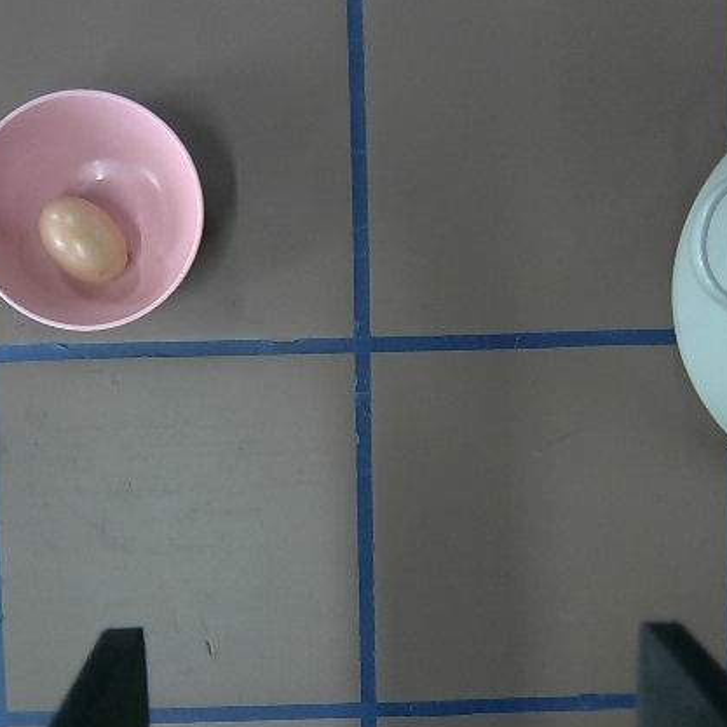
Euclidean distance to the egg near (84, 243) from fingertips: 37.6 cm
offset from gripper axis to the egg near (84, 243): left by 15.5 cm, then up by 9.0 cm
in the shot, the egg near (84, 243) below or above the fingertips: above
